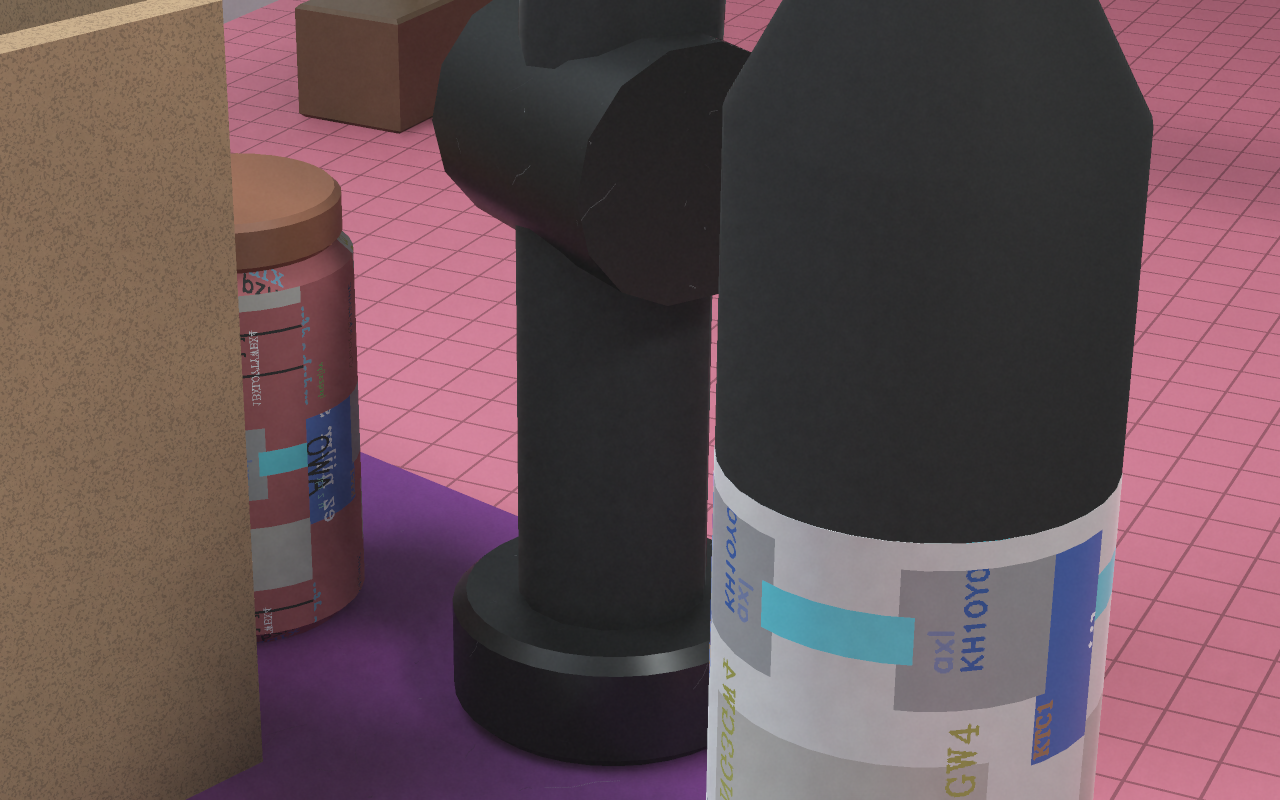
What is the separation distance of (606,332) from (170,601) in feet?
0.447

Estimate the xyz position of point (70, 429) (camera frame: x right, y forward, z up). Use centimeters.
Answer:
(-14.2, 67.3, -0.7)

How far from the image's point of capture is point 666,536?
75.2cm

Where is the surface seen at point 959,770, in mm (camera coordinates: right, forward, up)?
(67, 566, -78)

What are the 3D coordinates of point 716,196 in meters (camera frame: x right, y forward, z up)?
(0.020, 0.705, 0.053)

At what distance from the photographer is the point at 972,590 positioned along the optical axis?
0.549 meters

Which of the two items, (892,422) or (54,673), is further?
(54,673)

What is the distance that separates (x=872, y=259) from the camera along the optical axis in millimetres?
523

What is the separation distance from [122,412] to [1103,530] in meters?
0.259

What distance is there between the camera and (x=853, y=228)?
1.712 feet

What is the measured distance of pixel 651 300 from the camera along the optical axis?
2.315 ft

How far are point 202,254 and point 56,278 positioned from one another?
0.045 meters

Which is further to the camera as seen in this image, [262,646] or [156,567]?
[262,646]

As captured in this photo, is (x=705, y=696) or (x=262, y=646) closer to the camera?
(x=705, y=696)

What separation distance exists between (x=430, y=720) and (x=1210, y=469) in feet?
1.037

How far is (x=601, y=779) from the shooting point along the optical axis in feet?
2.467

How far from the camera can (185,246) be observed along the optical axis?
0.684 metres

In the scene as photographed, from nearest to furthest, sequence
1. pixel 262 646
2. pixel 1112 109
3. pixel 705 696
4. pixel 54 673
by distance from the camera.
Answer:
1. pixel 1112 109
2. pixel 54 673
3. pixel 705 696
4. pixel 262 646

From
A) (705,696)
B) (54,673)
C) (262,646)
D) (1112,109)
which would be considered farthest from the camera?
(262,646)

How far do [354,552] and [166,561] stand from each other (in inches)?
5.01

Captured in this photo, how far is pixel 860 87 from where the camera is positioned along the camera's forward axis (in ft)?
1.702

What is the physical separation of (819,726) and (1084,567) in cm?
6.5

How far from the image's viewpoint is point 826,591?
555mm
